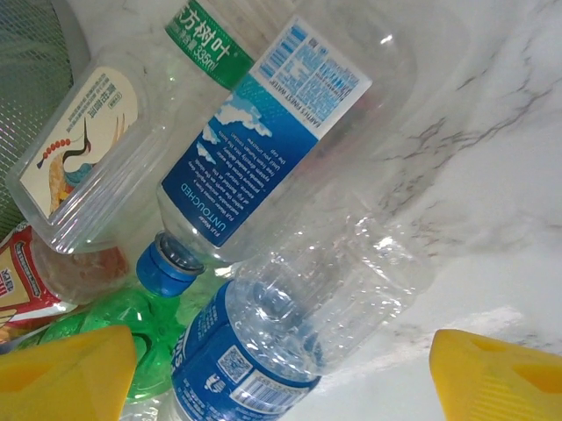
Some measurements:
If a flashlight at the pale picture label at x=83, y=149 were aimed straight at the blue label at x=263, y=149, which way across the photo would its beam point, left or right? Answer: Right
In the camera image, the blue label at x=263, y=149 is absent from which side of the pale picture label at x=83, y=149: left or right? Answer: Left
